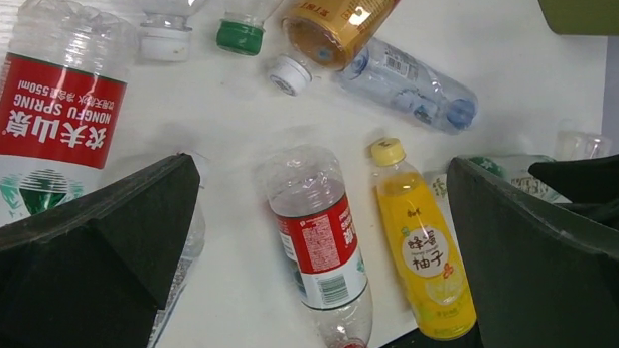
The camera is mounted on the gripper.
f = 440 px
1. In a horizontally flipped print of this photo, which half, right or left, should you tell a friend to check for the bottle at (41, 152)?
right
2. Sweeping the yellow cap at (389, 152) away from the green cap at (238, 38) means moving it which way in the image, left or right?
right
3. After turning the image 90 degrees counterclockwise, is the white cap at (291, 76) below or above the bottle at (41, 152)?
above
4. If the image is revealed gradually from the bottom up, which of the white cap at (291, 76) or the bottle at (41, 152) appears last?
the white cap
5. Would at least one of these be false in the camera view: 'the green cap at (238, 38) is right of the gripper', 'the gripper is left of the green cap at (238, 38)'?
yes
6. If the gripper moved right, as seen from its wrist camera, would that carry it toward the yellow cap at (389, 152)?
yes
